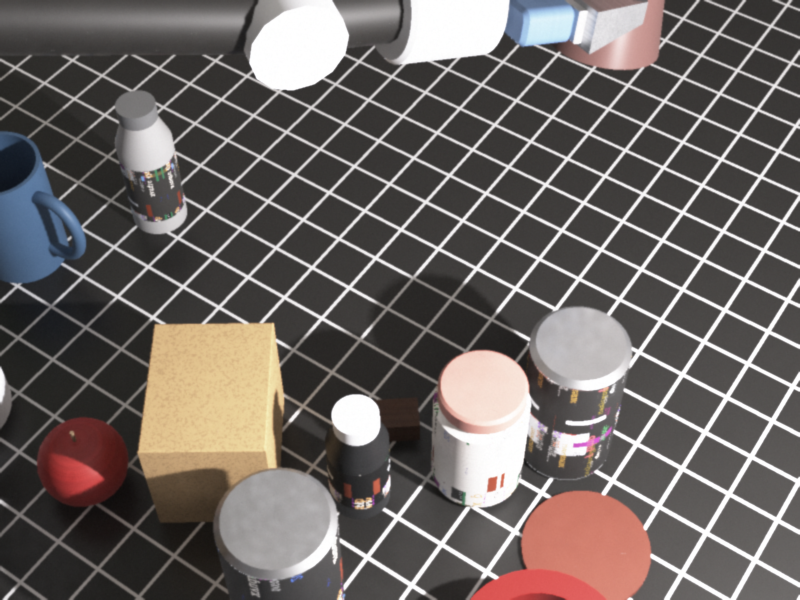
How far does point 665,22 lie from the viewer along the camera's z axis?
1.196 metres

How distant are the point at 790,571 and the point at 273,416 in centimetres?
36.1

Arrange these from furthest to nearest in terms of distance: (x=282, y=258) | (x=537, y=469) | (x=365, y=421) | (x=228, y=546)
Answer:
(x=282, y=258)
(x=537, y=469)
(x=365, y=421)
(x=228, y=546)

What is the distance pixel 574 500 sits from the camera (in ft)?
2.909

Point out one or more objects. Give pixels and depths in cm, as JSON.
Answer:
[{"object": "can", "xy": [574, 390], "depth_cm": 80.8}, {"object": "coaster", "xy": [589, 542], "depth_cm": 86.7}]

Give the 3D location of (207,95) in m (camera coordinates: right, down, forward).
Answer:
(-0.171, -0.181, 1.139)

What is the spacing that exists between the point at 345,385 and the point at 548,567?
8.02 inches

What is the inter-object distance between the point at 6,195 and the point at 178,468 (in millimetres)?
258

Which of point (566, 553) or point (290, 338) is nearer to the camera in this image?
point (566, 553)

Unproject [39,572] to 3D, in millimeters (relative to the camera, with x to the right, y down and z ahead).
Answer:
(-241, 183, 860)

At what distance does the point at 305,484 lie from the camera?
2.542ft

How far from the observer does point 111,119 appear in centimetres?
112.1

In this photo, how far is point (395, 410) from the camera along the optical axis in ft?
2.998

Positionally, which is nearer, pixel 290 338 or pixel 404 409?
pixel 404 409

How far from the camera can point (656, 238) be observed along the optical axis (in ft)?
3.398

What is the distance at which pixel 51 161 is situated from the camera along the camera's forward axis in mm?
1091

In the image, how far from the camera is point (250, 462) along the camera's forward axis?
818 millimetres

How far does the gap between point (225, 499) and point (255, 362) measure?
11.1cm
